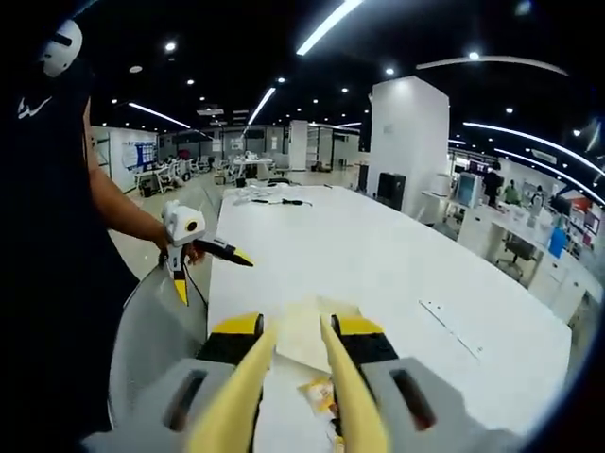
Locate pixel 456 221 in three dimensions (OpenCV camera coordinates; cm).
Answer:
(287.8, -13.4, 283.3)

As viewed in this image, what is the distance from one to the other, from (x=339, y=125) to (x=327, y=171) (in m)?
1.542

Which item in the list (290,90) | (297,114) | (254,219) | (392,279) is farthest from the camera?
(297,114)

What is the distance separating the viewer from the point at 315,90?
3.737 metres

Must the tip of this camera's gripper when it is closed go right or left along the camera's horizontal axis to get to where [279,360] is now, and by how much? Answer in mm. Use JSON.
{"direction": "left", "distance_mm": 52}

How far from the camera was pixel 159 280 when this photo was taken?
361 mm

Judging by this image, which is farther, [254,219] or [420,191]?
[420,191]

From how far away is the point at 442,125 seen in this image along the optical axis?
2388 millimetres

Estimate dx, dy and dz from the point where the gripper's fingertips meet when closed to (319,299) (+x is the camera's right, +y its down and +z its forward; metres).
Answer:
(0.041, 0.126, 0.356)

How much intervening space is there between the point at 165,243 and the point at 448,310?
2.525ft

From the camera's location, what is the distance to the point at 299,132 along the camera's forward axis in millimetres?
5496

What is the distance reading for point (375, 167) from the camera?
10.549 ft

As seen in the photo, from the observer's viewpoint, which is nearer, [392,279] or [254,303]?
[254,303]

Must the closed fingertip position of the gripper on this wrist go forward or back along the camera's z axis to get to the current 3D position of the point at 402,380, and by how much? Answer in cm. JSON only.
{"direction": "back", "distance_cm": 7.9}

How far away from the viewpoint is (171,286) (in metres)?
0.392

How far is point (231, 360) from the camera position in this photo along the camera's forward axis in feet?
0.207

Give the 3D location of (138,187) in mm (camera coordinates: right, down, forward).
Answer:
(-4932, -1267, 4540)

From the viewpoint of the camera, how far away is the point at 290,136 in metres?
5.562

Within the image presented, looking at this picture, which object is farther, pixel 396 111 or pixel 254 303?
pixel 396 111

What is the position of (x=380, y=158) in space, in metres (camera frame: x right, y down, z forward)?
(1.391, -1.214, 3.076)

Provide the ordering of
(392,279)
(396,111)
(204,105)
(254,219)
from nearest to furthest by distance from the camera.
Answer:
(392,279)
(254,219)
(396,111)
(204,105)

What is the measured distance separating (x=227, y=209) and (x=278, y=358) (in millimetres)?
1035

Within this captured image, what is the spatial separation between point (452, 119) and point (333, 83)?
324.1cm

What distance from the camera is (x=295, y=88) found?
12.001 ft

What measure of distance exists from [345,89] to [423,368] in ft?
15.440

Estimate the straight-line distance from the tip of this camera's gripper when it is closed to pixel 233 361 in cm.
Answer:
7.5

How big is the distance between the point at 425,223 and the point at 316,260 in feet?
9.747
